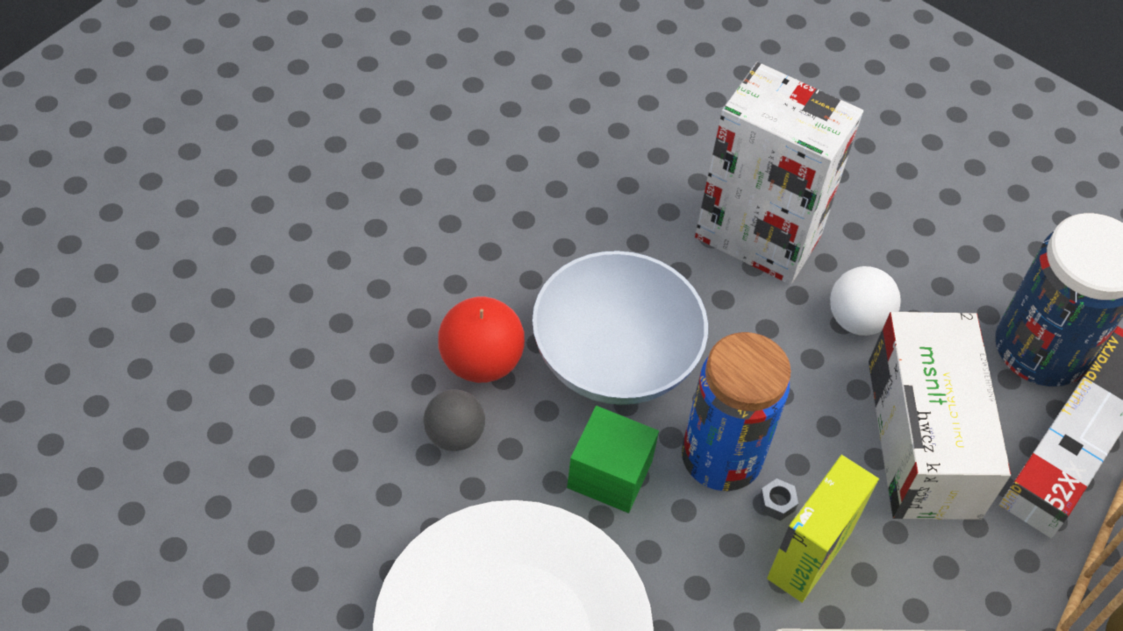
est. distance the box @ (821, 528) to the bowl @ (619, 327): 0.27 m
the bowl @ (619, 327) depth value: 1.20 m
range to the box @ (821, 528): 1.01 m
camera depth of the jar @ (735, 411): 1.03 m
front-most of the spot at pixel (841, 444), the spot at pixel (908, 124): the spot at pixel (841, 444)
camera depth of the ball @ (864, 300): 1.17 m
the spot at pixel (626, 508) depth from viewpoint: 1.11 m
